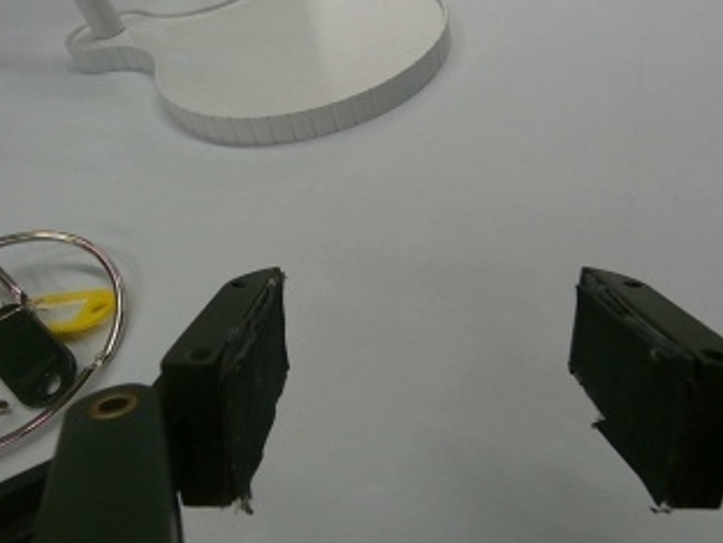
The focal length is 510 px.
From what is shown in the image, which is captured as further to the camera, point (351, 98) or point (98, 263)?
point (351, 98)

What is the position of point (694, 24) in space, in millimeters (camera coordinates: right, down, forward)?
(175, -130, 255)

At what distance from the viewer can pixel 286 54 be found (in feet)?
0.919

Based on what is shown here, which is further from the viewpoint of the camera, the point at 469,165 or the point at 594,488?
the point at 469,165

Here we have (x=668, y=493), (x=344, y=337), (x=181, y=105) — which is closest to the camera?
(x=668, y=493)

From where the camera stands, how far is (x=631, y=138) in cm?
20.9

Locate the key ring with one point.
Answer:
(5, 344)

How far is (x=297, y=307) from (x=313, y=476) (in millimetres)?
61

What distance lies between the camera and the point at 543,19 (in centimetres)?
28.3

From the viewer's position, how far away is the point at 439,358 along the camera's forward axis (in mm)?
161

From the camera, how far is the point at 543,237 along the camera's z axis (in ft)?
0.605

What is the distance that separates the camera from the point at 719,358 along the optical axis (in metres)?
0.066

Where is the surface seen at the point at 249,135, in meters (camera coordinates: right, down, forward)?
(-0.054, -0.066, 0.249)

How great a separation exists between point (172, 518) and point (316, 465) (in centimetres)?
10.1

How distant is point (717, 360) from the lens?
6.4cm

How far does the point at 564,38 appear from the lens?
0.874ft

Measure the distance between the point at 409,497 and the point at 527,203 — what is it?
119 millimetres

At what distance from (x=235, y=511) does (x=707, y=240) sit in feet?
0.585
